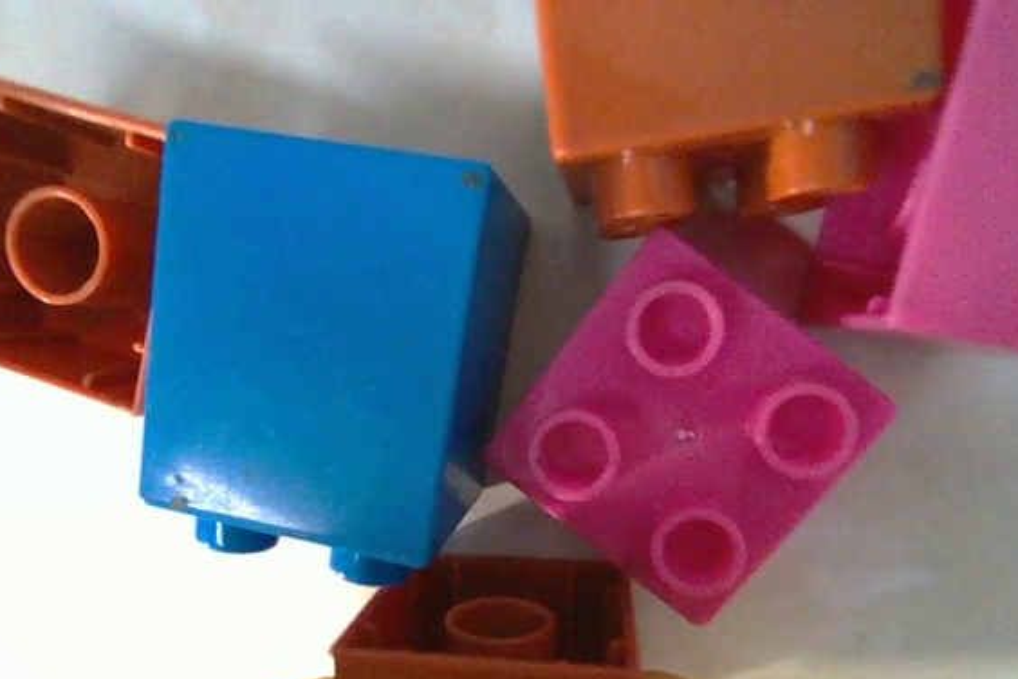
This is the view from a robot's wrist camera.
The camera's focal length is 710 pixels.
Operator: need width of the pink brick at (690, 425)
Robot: A gripper closing on the pink brick at (690, 425) needs an opening of about 0.030 metres.
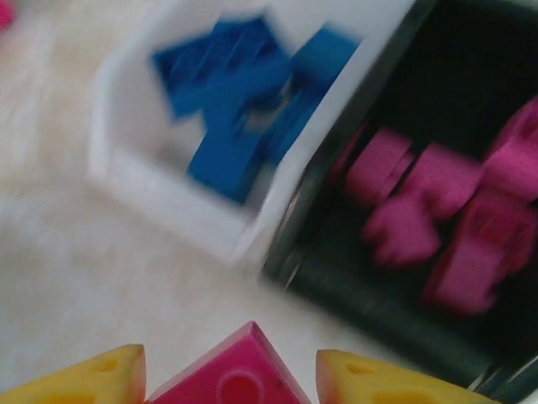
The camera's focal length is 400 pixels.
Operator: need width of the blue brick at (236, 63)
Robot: A gripper closing on the blue brick at (236, 63) needs an opening of about 0.035 metres.
